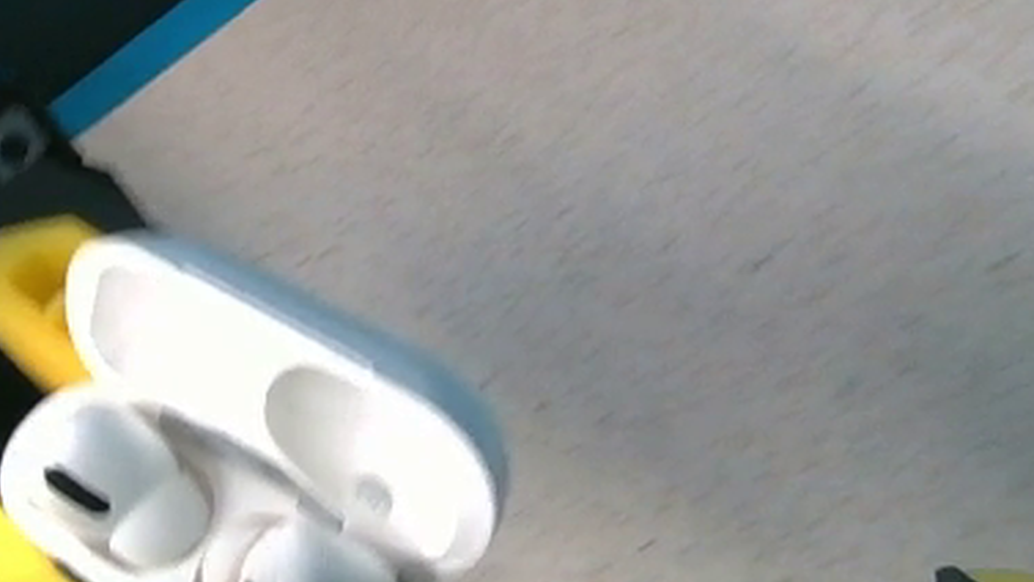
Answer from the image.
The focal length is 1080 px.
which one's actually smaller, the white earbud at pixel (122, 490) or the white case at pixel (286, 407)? white earbud
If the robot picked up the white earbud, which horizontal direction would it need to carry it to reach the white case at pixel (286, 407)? right
